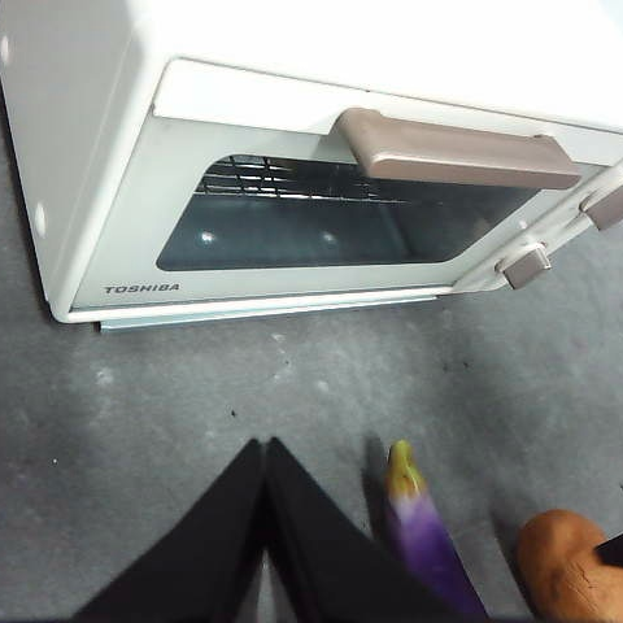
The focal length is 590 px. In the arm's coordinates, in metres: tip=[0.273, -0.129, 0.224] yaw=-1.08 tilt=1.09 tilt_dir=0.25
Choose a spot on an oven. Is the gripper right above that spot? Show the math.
Oven: at (293, 155)
Spot straight below the gripper: below the image
Error right in the image ≈ 0.025 m
Error up in the image ≈ 0.151 m
Image right, in the arm's axes = (cos(yaw), sin(yaw)) = (cos(-1.08), sin(-1.08)) = (0.471, -0.882)
Image up, in the arm's axes = (-sin(yaw), cos(yaw)) = (0.882, 0.471)
Move = error right × image right + error up × image up = 0.025 × (0.471, -0.882) + 0.151 × (0.882, 0.471) = (0.145, 0.049) m
Goal = tip + move = (0.273, -0.129) + (0.145, 0.049) = (0.418, -0.080) m
Length of the move = √(0.145² + 0.049²) = 0.153 m
Lined up (within 0.02 m)? 0.153 ≥ 0.02, so no
